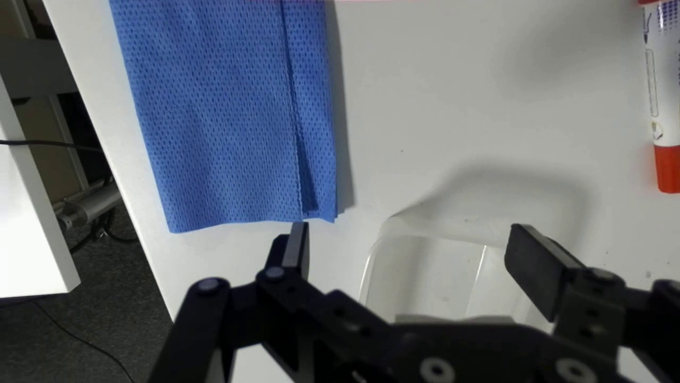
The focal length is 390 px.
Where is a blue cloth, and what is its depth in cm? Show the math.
Position in the image: (225, 57)
Edges: (138, 116), (331, 103)
Apparent size = √((331 - 138)² + (116 - 103)²) = 193 px
Real size ≈ 13.2 cm
Distance = focal length × real size / apparent size = 390 × 13.2 / 193 = 26.7 cm
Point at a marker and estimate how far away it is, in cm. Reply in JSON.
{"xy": [662, 28], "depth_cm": 23.2}
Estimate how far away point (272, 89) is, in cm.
26.1
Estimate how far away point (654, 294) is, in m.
0.117
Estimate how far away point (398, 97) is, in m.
0.267
